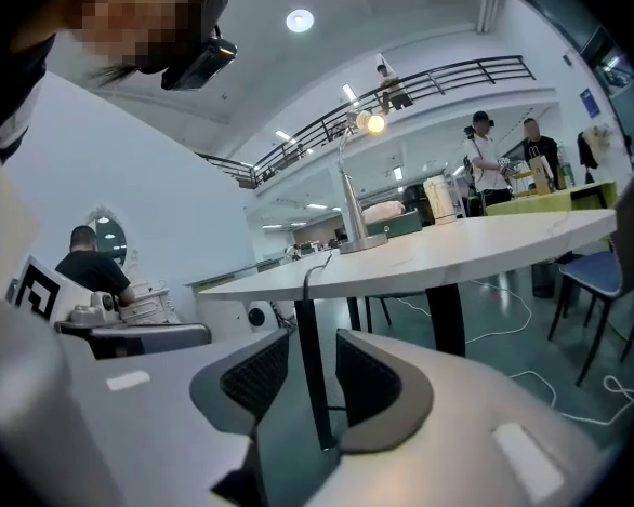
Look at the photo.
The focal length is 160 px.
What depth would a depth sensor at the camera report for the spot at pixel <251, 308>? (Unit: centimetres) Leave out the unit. 147
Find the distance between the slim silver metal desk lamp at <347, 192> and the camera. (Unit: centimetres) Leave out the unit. 47
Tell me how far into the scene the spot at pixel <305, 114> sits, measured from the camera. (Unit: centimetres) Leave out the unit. 468
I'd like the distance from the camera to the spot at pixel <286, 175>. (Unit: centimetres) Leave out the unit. 362
